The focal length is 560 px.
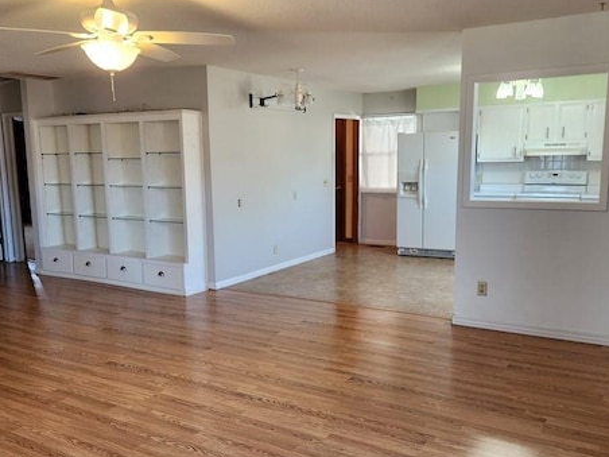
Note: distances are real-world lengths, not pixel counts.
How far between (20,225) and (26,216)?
1.81 metres

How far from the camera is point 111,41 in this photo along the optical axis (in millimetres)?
3114

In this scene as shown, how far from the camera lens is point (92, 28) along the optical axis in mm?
3034

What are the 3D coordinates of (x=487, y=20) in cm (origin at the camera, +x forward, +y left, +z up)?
(412, -131, 149)

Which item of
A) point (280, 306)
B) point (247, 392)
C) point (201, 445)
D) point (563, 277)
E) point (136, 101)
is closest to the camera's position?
point (201, 445)

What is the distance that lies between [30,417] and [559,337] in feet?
12.2

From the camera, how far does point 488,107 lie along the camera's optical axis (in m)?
7.23

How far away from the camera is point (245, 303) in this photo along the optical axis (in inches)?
218

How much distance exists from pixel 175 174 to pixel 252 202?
940 mm

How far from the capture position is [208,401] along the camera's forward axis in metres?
3.29

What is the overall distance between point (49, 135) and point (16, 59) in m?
1.74

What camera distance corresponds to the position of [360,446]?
273 cm

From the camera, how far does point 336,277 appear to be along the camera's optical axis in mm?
6750

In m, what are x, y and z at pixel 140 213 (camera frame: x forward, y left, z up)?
(6.64, 1.94, 0.17)

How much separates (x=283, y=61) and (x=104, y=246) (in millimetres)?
3272

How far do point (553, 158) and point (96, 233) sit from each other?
578cm

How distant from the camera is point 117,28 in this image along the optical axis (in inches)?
119

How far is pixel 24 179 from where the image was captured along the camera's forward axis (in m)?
9.47

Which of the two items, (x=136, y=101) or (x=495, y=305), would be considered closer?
(x=495, y=305)

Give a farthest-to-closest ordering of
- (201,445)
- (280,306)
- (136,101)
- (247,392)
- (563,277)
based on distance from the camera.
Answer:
(136,101) → (280,306) → (563,277) → (247,392) → (201,445)

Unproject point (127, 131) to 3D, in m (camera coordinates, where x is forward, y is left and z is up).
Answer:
(6.59, 2.07, 1.13)

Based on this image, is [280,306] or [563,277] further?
[280,306]

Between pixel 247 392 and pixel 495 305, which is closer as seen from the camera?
pixel 247 392
